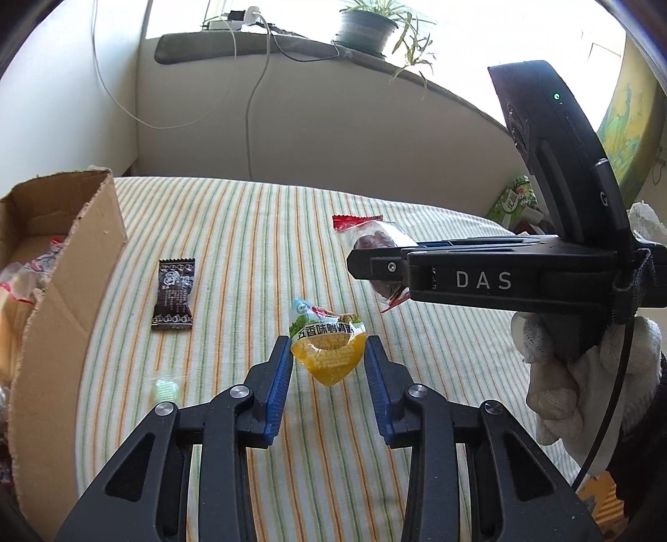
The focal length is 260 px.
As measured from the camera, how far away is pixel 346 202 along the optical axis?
279 mm

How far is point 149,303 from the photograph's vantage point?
0.141 metres

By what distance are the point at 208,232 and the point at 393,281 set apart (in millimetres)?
152

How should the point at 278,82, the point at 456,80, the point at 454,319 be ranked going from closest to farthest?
the point at 454,319, the point at 278,82, the point at 456,80

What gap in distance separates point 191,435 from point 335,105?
0.613 m

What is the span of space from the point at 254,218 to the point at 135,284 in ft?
0.389

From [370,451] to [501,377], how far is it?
5.55 inches

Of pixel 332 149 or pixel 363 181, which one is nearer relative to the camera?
pixel 332 149

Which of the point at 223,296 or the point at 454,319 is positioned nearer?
the point at 223,296

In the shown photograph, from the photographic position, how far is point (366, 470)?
4.38 inches

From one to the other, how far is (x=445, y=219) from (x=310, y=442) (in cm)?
31.3

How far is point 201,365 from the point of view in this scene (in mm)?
129

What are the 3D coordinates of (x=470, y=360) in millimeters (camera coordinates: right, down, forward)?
(119, 69, 182)

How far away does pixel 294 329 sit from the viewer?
11.8 cm

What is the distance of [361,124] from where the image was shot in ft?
1.742

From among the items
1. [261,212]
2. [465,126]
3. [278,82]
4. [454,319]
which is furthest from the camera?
[465,126]

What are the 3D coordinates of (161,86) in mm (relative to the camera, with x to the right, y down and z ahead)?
(-367, -422, 357)

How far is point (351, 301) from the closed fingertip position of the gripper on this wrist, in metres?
0.065

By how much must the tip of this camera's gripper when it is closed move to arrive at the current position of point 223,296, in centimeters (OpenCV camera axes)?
(-7.0, -2.2, 3.2)

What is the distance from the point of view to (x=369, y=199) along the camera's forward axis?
29.8 centimetres

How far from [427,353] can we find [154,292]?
202mm

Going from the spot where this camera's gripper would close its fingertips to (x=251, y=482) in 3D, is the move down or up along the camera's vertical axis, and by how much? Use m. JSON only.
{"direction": "down", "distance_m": 0.067}

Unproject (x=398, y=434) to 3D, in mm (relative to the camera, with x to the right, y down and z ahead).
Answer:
(21, 47, 64)

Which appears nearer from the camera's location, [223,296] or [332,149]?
[223,296]

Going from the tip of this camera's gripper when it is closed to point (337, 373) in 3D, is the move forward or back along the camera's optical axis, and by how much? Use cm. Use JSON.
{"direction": "back", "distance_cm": 2.2}

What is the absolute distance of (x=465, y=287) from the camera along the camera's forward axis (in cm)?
7.7

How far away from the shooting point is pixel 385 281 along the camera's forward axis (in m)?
0.151
